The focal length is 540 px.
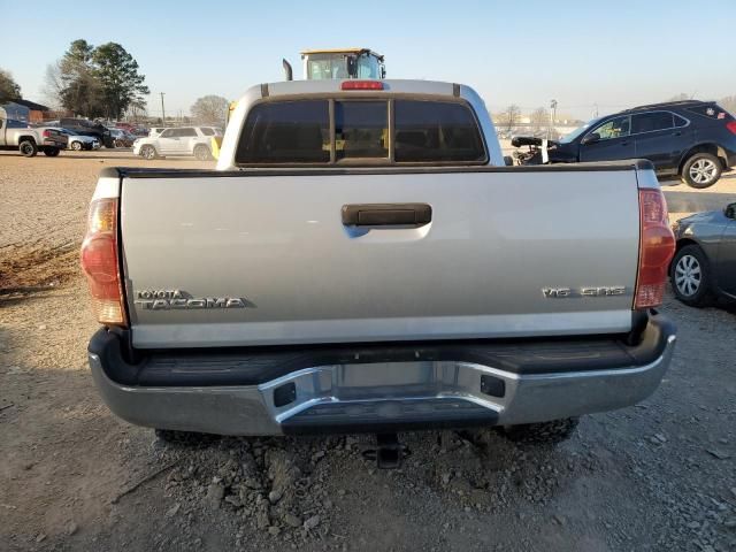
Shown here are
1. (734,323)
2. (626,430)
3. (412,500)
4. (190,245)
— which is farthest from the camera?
(734,323)

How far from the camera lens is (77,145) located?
3344cm

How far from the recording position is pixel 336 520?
2.52 meters

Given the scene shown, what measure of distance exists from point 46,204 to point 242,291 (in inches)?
460

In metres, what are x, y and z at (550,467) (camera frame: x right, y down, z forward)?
(0.97, 1.02, 2.89)

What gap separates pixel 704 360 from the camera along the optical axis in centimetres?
428

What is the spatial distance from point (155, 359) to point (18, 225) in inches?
352

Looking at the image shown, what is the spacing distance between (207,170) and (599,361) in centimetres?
173

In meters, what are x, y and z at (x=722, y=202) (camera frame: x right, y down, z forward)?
(7.54, -1.55, 11.52)

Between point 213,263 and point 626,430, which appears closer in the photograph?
point 213,263

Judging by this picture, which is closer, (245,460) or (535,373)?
(535,373)

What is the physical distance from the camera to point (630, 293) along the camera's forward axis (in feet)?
7.31

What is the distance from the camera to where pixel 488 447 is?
3016 millimetres

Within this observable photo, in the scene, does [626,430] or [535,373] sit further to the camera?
[626,430]

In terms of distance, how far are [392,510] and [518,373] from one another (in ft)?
3.24

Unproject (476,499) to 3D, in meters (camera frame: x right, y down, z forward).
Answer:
(0.53, 1.10, 2.66)

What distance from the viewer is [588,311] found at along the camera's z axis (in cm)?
224

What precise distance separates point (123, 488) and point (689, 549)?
264 centimetres

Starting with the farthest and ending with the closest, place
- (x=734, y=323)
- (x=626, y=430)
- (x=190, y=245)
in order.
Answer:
(x=734, y=323) > (x=626, y=430) > (x=190, y=245)

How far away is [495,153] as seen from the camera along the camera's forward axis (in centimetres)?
391

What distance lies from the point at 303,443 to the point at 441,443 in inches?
30.5

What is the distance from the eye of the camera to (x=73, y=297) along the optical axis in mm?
5691

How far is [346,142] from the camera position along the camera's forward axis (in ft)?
12.8
